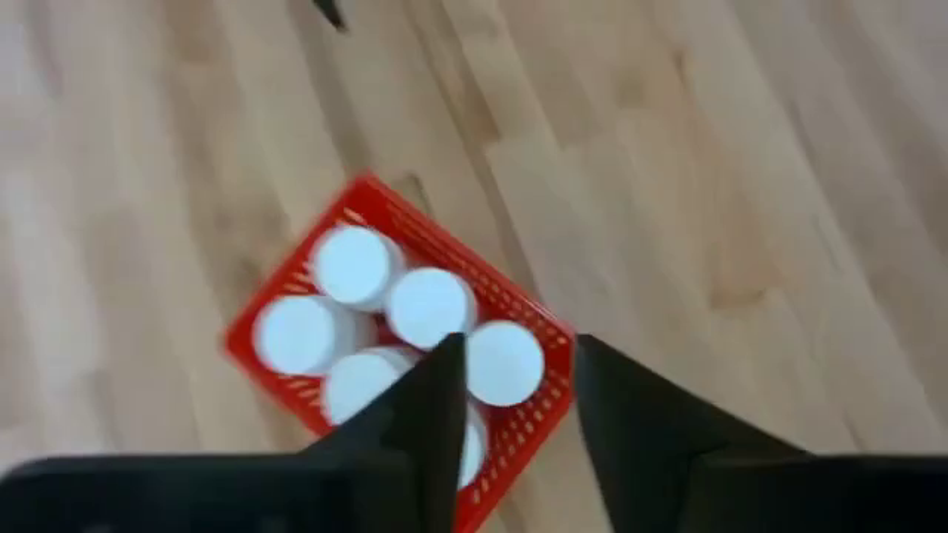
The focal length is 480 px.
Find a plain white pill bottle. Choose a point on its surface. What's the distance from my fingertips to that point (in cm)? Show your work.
Where the fingertips would meet: pixel (522, 354), depth ~ 11.0 cm
Plain white pill bottle: pixel (357, 259), depth ~ 21.8 cm
Ahead = object depth - fingertip depth = 21.8 - 11.0 = 10.8 cm
Right of the fingertips ~ -6.5 cm
Down from the fingertips ~ -2.4 cm
Total distance = sqrt(ahead**2 + right**2 + down**2) = sqrt(10.8**2 + (-6.5)**2 + (-2.4)**2) = 12.8 cm
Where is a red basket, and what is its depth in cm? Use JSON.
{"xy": [371, 206], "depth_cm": 24.8}
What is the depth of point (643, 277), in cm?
28.1
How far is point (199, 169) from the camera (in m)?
0.307
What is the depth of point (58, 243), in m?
0.306
